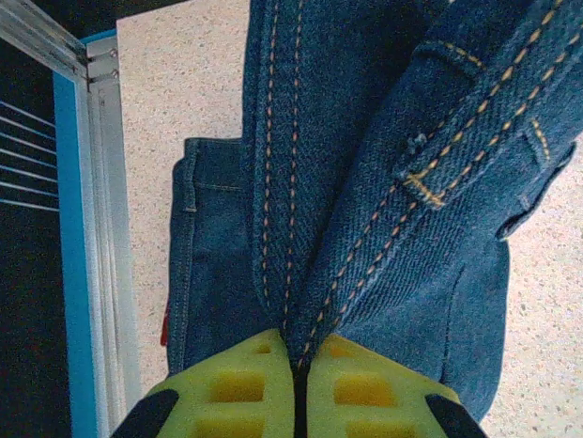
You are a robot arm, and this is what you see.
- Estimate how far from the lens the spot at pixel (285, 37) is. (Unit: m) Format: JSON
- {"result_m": 0.090}
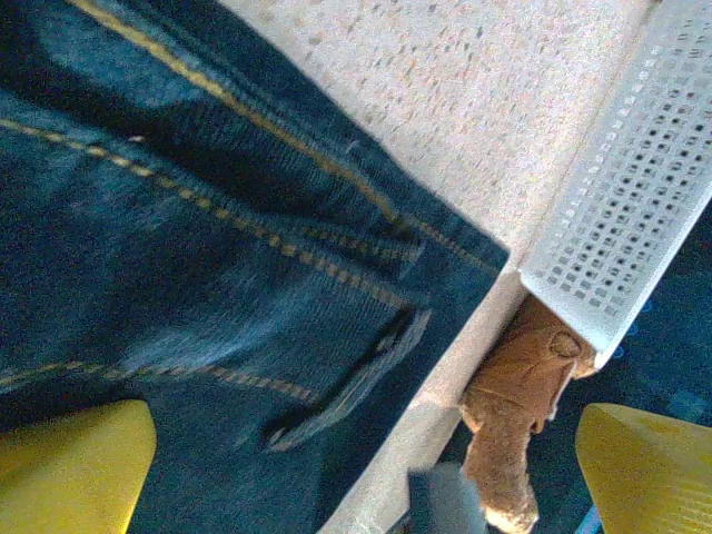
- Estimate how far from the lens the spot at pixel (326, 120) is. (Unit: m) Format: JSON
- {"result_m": 0.111}
